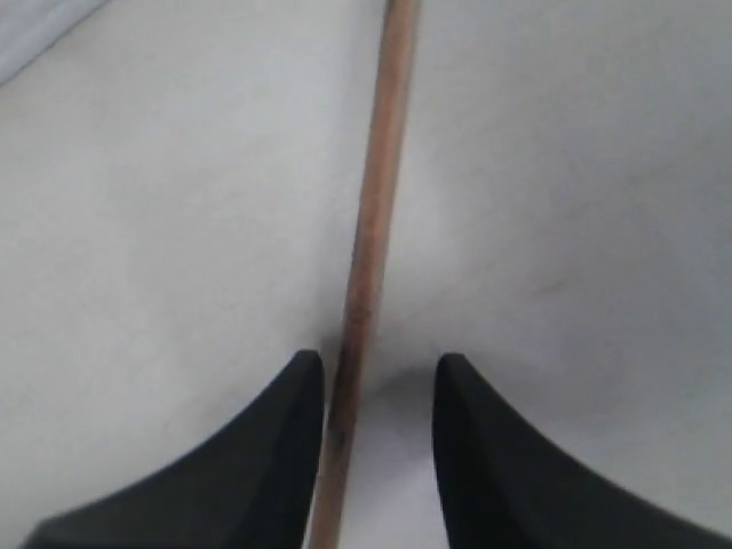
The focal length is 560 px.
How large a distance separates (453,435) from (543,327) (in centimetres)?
3.2

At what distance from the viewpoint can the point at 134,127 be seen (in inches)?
5.10

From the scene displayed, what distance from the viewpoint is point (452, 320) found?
4.74 inches

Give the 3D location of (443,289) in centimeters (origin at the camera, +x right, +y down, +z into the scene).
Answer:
(1.7, 0.8, 12.0)

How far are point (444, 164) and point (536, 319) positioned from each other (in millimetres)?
37

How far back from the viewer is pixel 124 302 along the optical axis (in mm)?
137

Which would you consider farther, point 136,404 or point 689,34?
point 136,404

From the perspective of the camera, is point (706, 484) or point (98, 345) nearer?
point (706, 484)

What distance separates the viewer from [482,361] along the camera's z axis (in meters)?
0.12

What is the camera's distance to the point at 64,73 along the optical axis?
131mm

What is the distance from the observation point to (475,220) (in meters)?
0.12

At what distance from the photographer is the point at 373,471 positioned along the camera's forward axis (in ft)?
0.42

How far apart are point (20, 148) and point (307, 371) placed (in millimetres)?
92

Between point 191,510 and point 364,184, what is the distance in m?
0.07

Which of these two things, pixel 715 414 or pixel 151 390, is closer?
pixel 715 414

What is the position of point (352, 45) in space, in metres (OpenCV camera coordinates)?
(-0.002, -0.043, 0.116)

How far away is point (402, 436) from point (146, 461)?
0.07 m

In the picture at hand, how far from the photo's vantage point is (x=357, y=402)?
12.7cm

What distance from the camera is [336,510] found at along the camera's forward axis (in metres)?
0.13

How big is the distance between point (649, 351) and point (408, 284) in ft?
0.16

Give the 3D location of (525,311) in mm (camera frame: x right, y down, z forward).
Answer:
(33, 12, 117)
